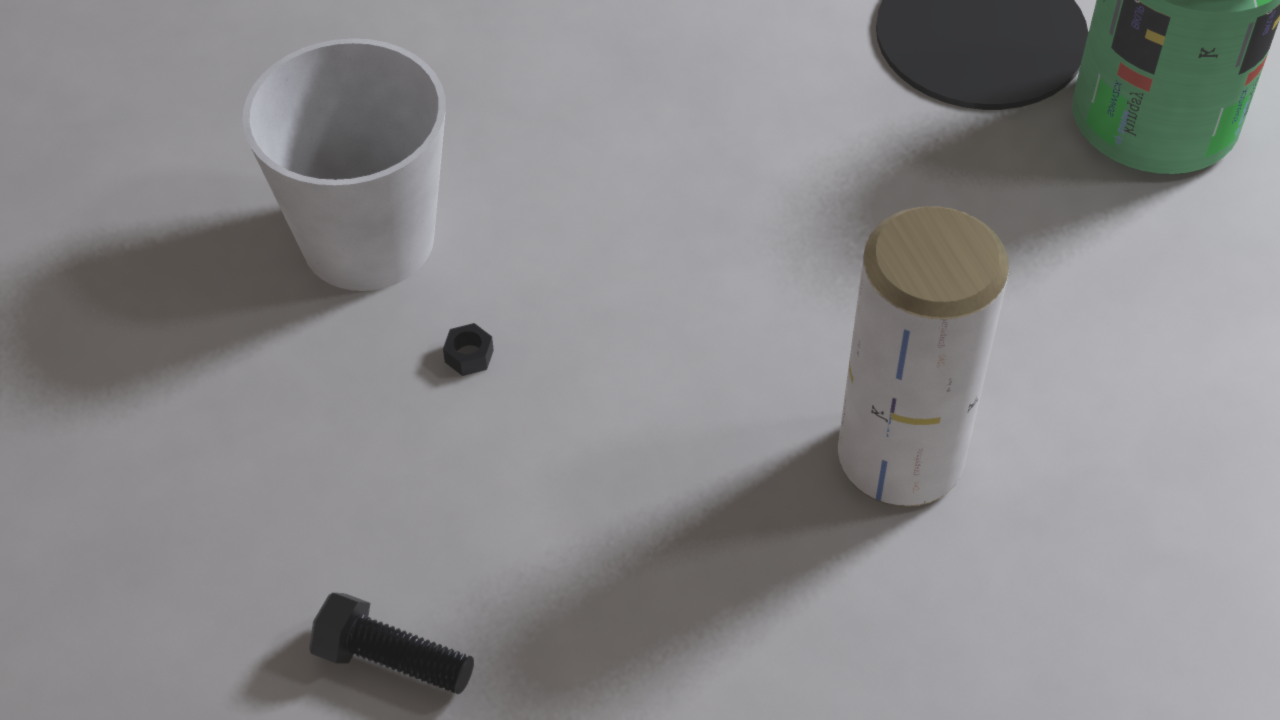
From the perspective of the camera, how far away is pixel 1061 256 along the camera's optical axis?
2.882ft

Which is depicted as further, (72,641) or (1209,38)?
(1209,38)

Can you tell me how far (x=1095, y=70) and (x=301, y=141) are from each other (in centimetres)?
36.2

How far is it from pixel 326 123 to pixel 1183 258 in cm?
39.2

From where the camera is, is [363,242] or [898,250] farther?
[363,242]

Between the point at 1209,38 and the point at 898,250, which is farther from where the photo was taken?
the point at 1209,38

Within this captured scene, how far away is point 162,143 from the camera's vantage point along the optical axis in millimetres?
924

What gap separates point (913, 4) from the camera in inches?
38.29

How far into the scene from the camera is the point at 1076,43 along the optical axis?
3.133 ft

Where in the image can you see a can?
[919, 352]

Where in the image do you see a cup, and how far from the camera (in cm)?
[350, 136], 87.8 cm

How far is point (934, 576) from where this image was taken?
77.9 centimetres

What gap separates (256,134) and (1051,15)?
0.404 meters

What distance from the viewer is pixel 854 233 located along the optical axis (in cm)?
88.8

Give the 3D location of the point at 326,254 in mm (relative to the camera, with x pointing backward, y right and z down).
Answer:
(-846, -137, -46)

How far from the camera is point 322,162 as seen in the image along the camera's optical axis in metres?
0.880

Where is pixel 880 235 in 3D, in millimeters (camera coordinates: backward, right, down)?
(-711, 88, -46)

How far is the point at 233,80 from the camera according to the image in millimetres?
949

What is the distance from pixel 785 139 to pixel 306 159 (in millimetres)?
226
